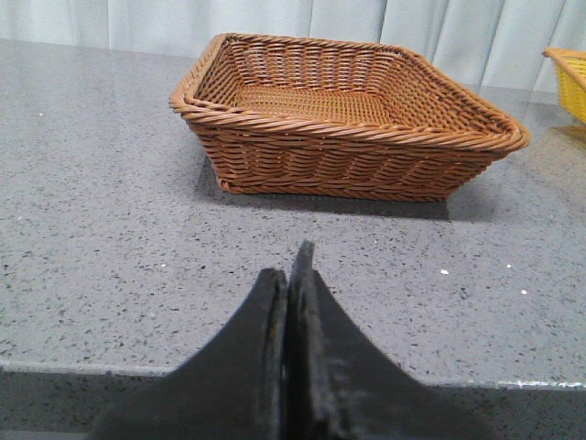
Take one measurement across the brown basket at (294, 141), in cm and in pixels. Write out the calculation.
Actual size ≈ 23.4 cm
Opposite edges: (175, 110), (522, 125)
Size in the image = √((522 - 175)² + (125 - 110)²) = 347 px
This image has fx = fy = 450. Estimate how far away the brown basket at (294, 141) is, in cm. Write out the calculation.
Distance = focal length × actual size / size in the image = 450 × 23.4 / 347 = 30.3 cm
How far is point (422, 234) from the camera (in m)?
0.30
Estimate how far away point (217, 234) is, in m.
0.27
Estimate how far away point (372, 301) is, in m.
0.23
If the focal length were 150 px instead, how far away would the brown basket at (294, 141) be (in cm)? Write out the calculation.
Distance = focal length × actual size / size in the image = 150 × 23.4 / 347 = 10.1 cm
